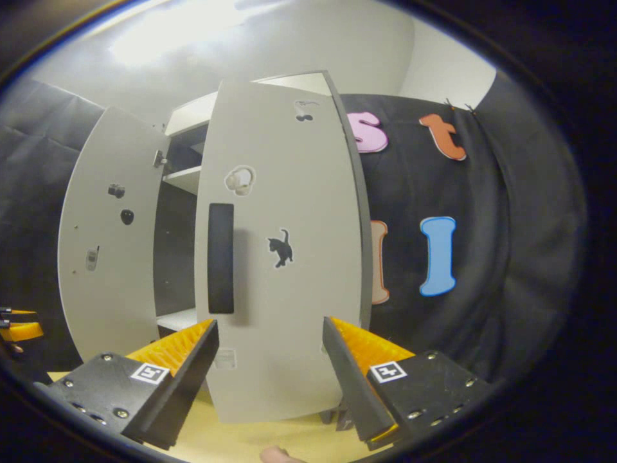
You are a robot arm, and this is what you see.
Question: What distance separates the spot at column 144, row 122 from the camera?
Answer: 33.5 cm

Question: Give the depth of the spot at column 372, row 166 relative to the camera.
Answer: 68.9 cm

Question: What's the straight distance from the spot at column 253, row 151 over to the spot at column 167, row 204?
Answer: 36.7 cm

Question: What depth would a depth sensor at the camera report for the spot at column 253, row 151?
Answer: 28.3 cm

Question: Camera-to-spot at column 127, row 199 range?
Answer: 32.3 cm

